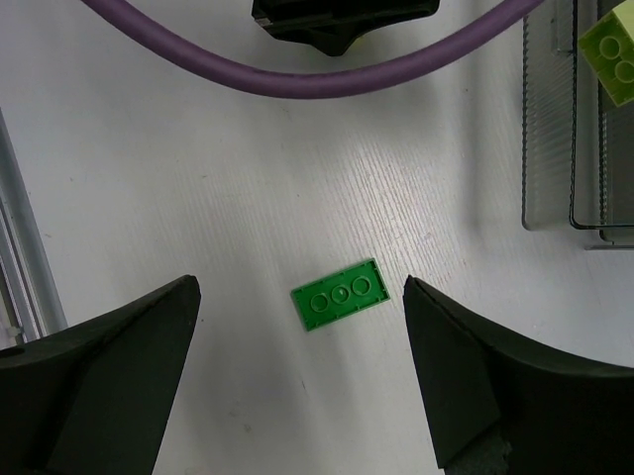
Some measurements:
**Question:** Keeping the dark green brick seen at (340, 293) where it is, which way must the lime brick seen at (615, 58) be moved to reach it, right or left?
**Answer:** Left

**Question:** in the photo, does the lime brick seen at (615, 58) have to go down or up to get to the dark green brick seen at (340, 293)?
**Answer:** Down

